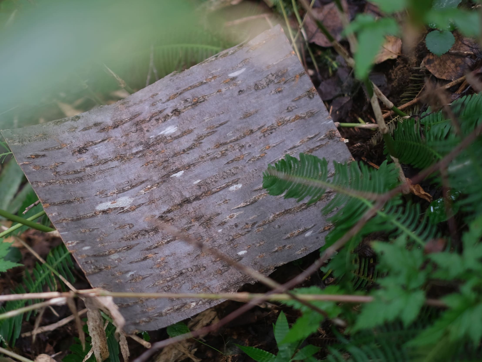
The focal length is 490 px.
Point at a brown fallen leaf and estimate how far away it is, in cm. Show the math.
Position in the image: (454, 59)
Opposite edges: (430, 71), (478, 47)
Size in the image = √((478 - 430)² + (71 - 47)²) = 54 px
Real size ≈ 6.0 cm
Distance = focal length · real size / size in the image = 490 · 6.0 / 54 = 54.4 cm
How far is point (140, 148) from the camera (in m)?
0.49
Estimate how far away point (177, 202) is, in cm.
48.4
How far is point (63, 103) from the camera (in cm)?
70.2
